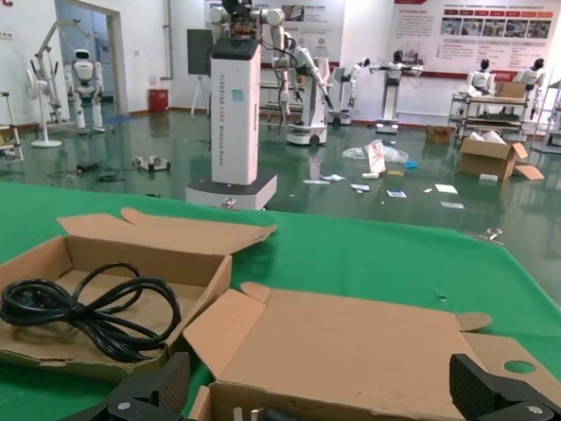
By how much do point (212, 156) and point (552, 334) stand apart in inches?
94.16

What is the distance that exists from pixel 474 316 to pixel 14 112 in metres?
6.087

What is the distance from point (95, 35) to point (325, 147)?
4222 mm

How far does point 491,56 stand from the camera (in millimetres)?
6080

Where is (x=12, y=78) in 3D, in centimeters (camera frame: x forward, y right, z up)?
(490.3, -351.0, 172.6)

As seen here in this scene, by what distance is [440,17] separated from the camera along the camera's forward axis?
19.973ft

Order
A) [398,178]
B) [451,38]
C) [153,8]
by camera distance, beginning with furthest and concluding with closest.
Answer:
[153,8], [451,38], [398,178]

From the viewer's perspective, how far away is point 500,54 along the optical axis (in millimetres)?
6037

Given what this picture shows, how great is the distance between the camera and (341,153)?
16.717 ft

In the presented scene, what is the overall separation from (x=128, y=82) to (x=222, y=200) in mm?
5097

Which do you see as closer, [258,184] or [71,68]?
[258,184]

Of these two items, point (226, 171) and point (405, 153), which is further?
point (405, 153)

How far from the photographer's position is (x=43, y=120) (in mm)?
5080

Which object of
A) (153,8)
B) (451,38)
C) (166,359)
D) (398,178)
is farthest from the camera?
(153,8)

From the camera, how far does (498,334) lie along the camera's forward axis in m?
0.440

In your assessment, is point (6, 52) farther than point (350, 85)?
No

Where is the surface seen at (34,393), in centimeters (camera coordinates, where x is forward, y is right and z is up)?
(34.0, -22.3, -16.6)

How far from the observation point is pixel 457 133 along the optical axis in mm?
5896

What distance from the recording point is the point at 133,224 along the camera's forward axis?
70.6 cm

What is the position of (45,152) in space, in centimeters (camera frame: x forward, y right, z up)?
(457.6, -287.0, 70.7)

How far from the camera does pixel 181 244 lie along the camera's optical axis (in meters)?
0.546

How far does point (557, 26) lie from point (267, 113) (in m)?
4.894

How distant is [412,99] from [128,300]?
6.885m
